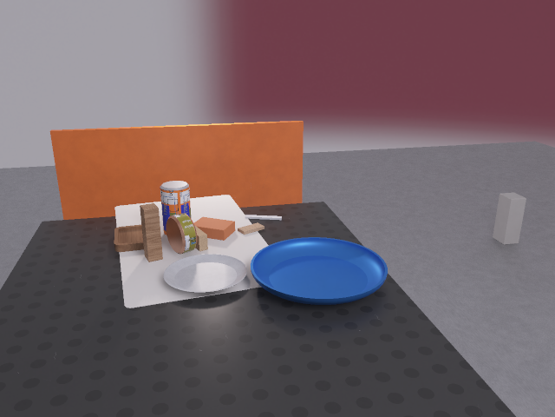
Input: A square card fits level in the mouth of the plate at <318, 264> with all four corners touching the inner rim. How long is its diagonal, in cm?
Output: 25 centimetres
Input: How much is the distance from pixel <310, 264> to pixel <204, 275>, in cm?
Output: 22 centimetres
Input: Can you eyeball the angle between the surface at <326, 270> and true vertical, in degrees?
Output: 90 degrees
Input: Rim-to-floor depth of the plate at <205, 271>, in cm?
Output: 1 centimetre
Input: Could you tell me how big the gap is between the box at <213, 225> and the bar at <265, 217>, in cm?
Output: 9 centimetres
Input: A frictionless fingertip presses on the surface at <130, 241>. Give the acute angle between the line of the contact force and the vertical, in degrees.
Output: 6 degrees
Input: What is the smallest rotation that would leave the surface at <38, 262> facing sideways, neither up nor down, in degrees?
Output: 90 degrees
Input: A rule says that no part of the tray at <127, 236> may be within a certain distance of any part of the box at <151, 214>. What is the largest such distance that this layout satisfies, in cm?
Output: 3 centimetres
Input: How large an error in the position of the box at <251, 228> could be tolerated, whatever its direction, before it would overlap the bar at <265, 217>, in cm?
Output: 5 centimetres
